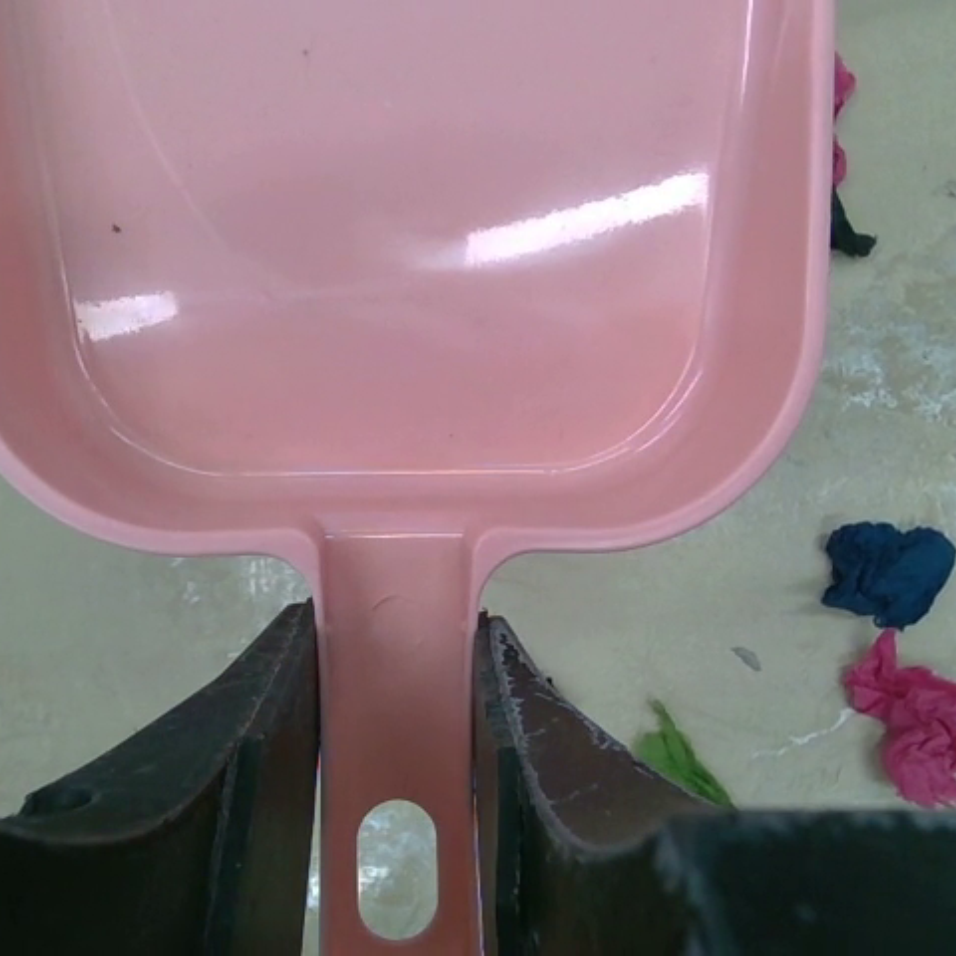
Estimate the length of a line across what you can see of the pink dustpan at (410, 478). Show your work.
True span ≈ 11.6 cm
Edge pixels: (6, 478), (757, 478)
Apparent span = 757 − 6 = 751 px
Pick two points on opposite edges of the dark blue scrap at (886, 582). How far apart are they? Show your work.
True span ≈ 4.5 cm
Edge pixels: (882, 628), (893, 525)
Apparent span = √((893 − 882)² + (628 − 525)²) = 104 px
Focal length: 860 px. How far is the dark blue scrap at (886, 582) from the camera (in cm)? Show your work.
Distance from the camera = focal length × true span ÷ apparent span = 860 × 4.5 ÷ 104 = 37.2 cm
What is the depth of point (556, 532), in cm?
13.4
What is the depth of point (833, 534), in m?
0.379
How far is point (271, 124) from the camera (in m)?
0.149
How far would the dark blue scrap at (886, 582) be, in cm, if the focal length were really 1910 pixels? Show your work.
Distance from the camera = focal length × true span ÷ apparent span = 1910 × 4.5 ÷ 104 = 82.6 cm
